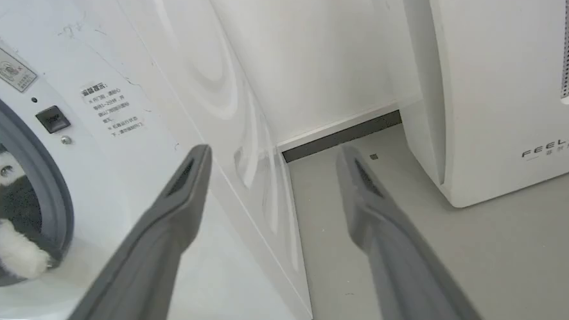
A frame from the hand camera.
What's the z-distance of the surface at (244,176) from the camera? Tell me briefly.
Approximately 43.8 cm.
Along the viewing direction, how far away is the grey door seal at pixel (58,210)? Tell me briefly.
It's about 32.8 cm away.
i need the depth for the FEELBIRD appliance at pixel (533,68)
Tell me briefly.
Its depth is about 42.4 cm.
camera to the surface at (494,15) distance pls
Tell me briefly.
37.8 cm.
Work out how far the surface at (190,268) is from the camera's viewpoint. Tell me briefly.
Its depth is about 36.5 cm.
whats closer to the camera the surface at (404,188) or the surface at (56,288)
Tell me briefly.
The surface at (56,288) sits closer.
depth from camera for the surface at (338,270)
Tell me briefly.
Approximately 61.2 cm.
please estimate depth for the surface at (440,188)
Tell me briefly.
61.2 cm or so.
